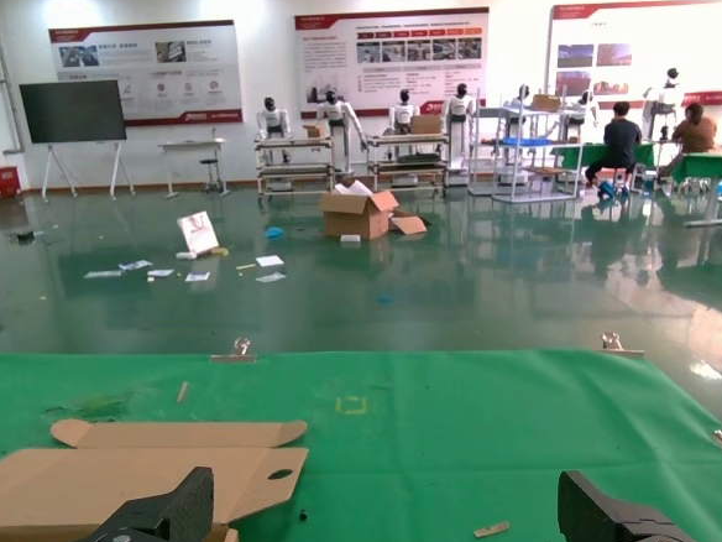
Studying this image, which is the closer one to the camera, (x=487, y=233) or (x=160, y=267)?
(x=160, y=267)

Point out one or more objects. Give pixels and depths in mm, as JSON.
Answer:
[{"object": "small wood chip", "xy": [493, 529], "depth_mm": 432}, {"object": "holed lid", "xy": [121, 475], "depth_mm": 481}]

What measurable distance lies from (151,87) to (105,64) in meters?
0.690

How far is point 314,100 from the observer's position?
7.473 meters

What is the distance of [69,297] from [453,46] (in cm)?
611.3

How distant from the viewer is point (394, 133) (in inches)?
282.73

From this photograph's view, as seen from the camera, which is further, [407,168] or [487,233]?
[407,168]

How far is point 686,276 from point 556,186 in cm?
350.8

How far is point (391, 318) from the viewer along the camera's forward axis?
3.005 metres

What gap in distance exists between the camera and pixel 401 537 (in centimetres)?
42.5

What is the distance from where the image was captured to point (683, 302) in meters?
3.244

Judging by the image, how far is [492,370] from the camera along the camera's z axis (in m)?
0.706

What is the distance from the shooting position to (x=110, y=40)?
6.964 m

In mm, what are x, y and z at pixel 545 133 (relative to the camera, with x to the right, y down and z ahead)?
(2518, -1879, 6603)

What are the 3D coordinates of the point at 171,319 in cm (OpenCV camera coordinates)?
(-117.8, 30.4, 299.1)

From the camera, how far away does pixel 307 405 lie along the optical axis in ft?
2.077

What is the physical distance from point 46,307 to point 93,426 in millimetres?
3122

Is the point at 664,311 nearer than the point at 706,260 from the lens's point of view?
Yes
